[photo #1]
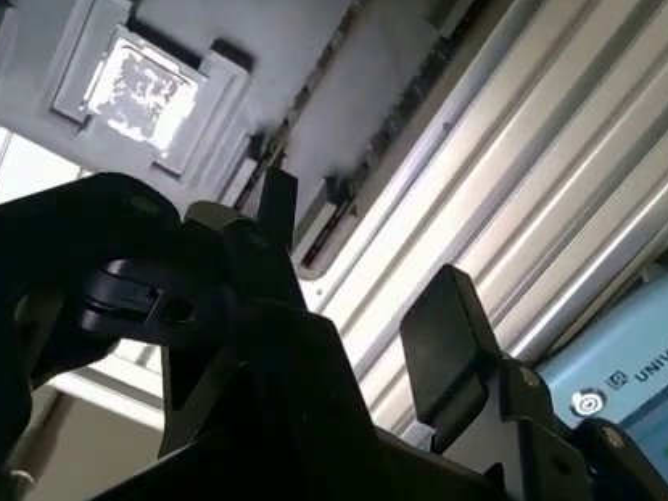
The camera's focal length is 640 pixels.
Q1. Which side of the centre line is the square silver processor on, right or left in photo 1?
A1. left

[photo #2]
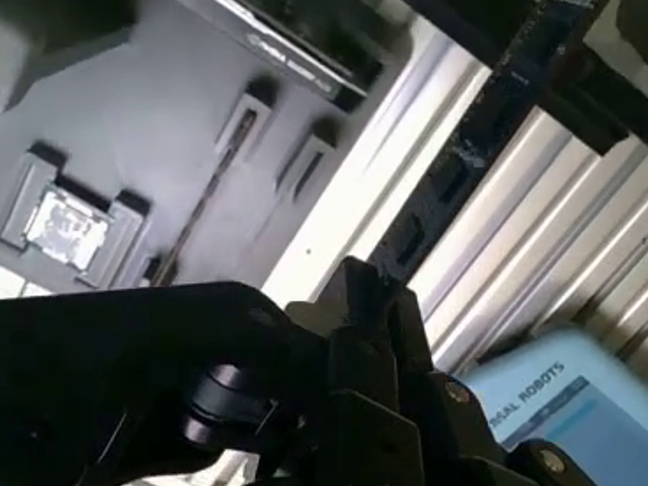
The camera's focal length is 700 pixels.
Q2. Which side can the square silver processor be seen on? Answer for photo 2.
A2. left

